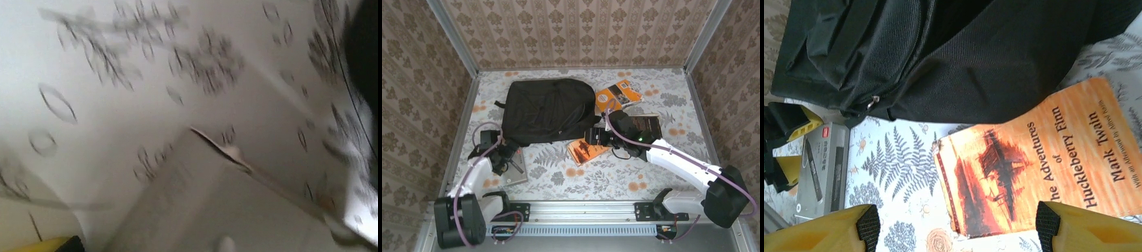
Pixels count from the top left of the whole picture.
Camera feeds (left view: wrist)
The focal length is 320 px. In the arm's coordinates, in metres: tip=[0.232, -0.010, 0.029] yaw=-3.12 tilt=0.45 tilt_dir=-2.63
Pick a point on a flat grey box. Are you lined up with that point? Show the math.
Flat grey box: at (156, 231)
Spot straight below the gripper: (238, 249)
Offset right in the picture ≈ -0.024 m
Offset up in the picture ≈ 0.015 m
Picture right, in the arm's axes = (cos(yaw), sin(yaw)) = (cos(-3.12), sin(-3.12)) = (-1.000, -0.022)
Picture up, in the arm's axes = (-sin(yaw), cos(yaw)) = (0.022, -1.000)
Move = offset right * picture right + offset up * picture up = -0.024 * (-1.000, -0.022) + 0.015 * (0.022, -1.000) = (0.024, -0.014) m
Target = tip + move = (0.232, -0.010) + (0.024, -0.014) = (0.256, -0.024) m
Length of the move = sqrt(0.024^2 + (-0.014)^2) = 0.028 m
Lined up (within 0.02 m)? 0.028 >= 0.02, so no
